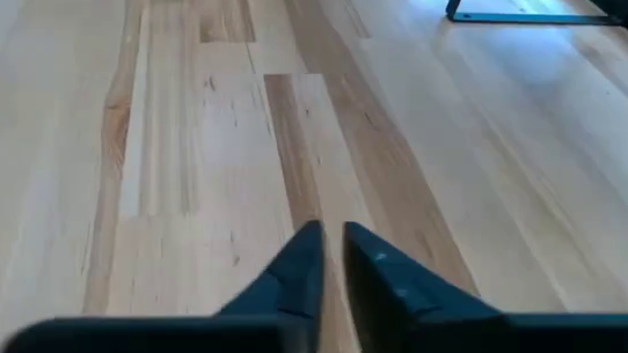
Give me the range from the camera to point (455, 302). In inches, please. 2.4in
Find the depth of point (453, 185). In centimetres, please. 23.5cm
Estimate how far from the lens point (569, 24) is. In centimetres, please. 39.9cm
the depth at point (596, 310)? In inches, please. 7.8in
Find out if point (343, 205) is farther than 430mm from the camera nope
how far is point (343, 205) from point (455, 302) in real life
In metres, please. 0.151m
